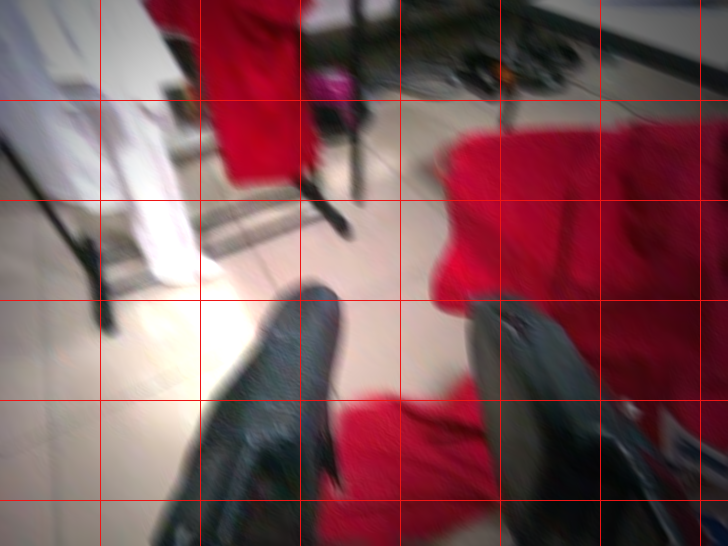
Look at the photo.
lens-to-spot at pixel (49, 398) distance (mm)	959
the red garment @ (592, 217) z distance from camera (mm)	249
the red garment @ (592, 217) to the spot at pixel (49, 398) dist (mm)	1099
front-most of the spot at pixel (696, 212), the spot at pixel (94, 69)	spot at pixel (696, 212)
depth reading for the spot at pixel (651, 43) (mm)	480
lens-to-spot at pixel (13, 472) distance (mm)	860
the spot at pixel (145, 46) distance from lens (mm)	804
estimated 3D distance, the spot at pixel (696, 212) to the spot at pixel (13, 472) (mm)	1114
